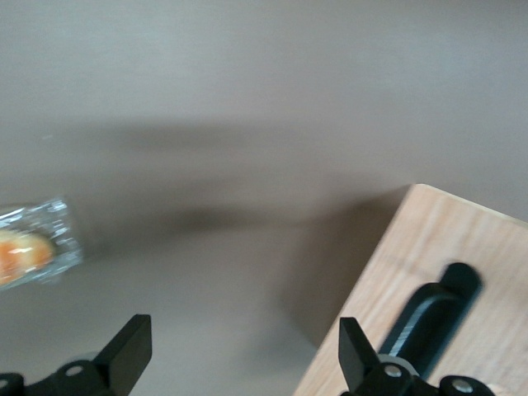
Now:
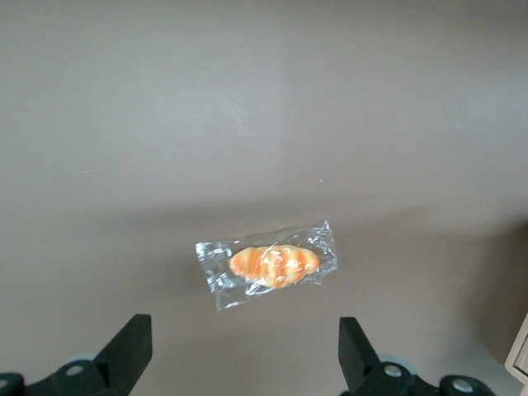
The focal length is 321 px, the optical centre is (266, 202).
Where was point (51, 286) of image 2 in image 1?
out of view
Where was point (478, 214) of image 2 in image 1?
[296, 192]
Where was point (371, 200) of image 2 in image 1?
[134, 168]
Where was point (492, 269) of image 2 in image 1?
[312, 255]
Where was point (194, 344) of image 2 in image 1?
out of view
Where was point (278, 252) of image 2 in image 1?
out of view
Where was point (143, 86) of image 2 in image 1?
out of view
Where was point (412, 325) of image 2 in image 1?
[209, 321]
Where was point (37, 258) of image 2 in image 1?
out of view
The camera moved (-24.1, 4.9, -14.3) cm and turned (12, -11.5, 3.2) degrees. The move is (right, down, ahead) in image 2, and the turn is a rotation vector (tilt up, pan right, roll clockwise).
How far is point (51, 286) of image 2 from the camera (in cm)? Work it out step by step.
Same point in image 1: out of view, so can't triangulate
Depth ≈ 46.2 cm
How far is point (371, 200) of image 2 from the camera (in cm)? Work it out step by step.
Same point in image 1: (134, 168)
Lens distortion: small
Without the rotation = (134, 168) rotated by (-12, 11.5, -3.2) degrees = (205, 241)
Shift in x = 205 − 371 = -166 px
Pixels from centre = 205 − 266 = -61 px
Depth = (focal length × move right − pixels from centre × move ahead) ÷ shift = (321 × (-24.1) − (-61) × (-14.3)) ÷ (-166) = (-7736.1 − 872.3) ÷ (-166) = -8608.4 ÷ (-166) = 51.9 cm
